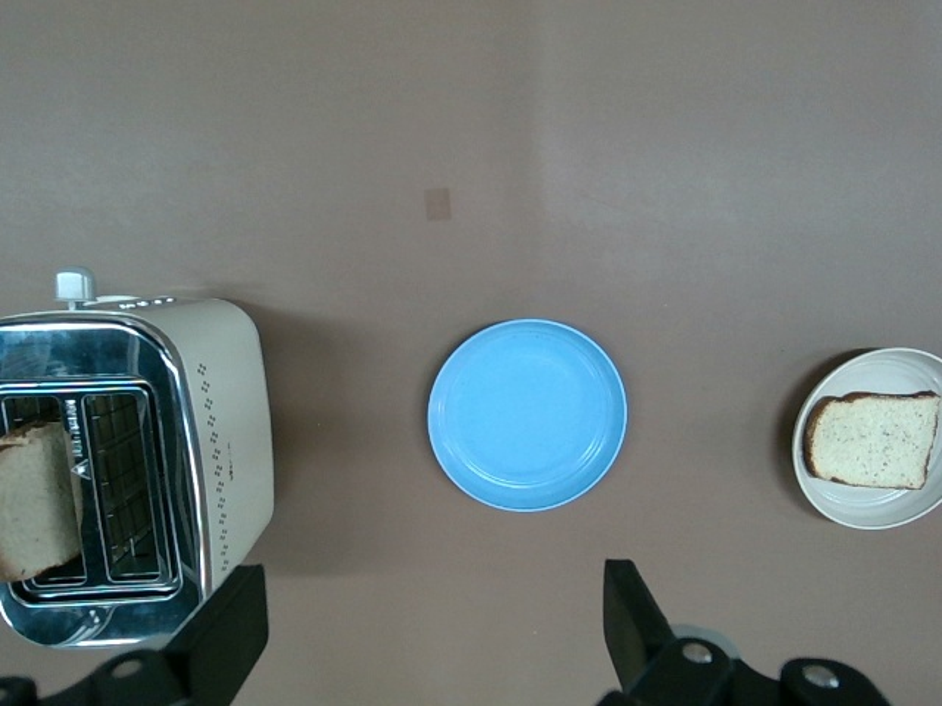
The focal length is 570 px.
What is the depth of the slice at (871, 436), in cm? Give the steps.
Actual span ~ 10.0 cm
Edge pixels: (871, 393), (871, 486)
Apparent span = 486 - 393 = 93 px
Distance = focal length * actual span / apparent span = 570 * 10.0 / 93 = 61.3 cm
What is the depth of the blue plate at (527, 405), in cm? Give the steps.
Actual span ~ 19.9 cm
Edge pixels: (429, 415), (627, 415)
Apparent span = 627 - 429 = 198 px
Distance = focal length * actual span / apparent span = 570 * 19.9 / 198 = 57.3 cm
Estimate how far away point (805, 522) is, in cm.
62.7
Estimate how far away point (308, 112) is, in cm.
52.7
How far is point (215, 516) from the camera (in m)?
0.43
